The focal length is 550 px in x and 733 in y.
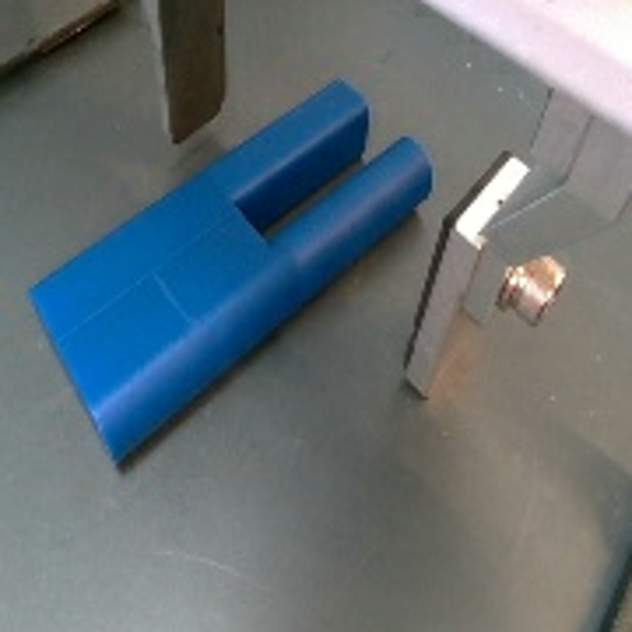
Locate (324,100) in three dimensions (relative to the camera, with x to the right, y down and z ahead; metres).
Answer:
(0.002, -0.047, 0.161)

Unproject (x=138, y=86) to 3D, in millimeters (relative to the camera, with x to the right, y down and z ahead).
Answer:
(-62, -60, 188)

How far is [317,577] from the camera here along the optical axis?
0.360 feet

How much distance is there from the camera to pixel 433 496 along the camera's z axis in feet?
0.39

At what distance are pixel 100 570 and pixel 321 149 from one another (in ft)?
0.32

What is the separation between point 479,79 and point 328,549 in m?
0.14

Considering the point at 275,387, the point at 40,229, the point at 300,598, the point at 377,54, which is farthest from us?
the point at 377,54

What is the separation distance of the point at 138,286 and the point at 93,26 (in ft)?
0.40

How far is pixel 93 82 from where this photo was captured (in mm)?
187

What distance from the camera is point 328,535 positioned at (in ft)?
0.37

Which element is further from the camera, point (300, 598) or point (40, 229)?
point (40, 229)

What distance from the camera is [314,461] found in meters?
0.12

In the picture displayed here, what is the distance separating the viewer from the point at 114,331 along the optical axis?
117mm

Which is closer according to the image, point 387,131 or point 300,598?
point 300,598

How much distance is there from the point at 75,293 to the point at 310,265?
5.5cm

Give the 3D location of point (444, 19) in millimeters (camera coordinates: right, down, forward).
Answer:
(48, -84, 214)

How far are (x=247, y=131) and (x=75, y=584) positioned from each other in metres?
0.11

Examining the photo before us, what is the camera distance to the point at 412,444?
12.6cm

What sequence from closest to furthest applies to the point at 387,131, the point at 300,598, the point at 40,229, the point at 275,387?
1. the point at 300,598
2. the point at 275,387
3. the point at 40,229
4. the point at 387,131

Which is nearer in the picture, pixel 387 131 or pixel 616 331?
pixel 616 331

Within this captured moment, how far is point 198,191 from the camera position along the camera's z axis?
0.460 ft

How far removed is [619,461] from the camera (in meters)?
0.13

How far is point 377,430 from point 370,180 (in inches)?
1.95
